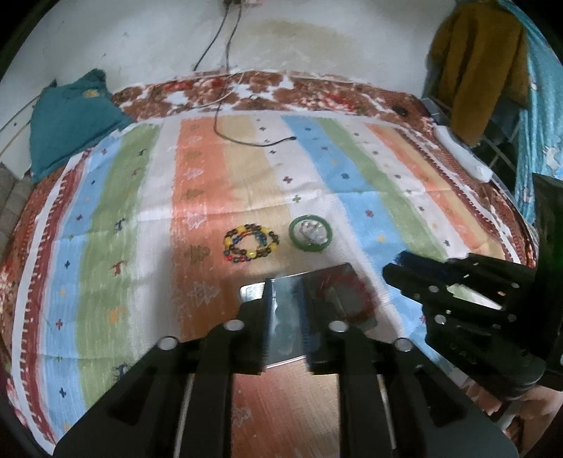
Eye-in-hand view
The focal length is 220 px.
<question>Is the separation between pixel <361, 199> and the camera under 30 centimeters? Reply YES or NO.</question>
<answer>NO</answer>
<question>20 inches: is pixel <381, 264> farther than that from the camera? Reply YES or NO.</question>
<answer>NO</answer>
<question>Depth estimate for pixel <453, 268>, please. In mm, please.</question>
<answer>roughly 130 millimeters</answer>
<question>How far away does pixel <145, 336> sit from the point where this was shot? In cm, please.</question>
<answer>roughly 21 centimeters</answer>
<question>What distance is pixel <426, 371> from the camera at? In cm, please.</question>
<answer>roughly 5 centimeters</answer>
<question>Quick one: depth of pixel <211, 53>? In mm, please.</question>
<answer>roughly 652 millimeters</answer>
